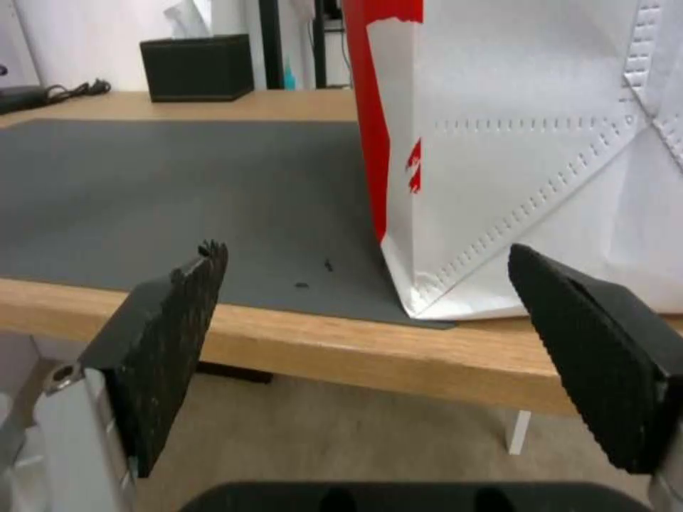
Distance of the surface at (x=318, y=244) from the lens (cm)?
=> 29.5
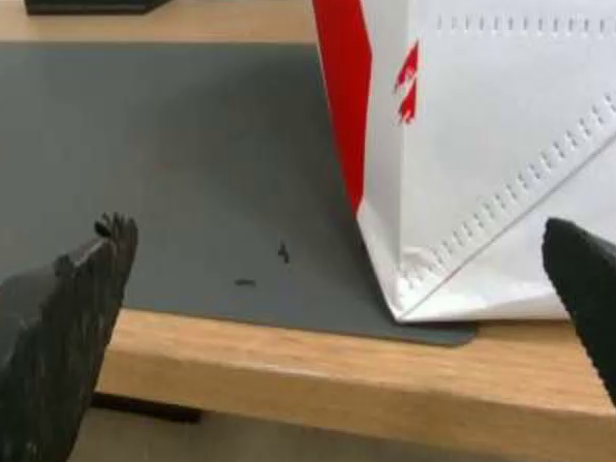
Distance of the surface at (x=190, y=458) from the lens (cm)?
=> 120.2
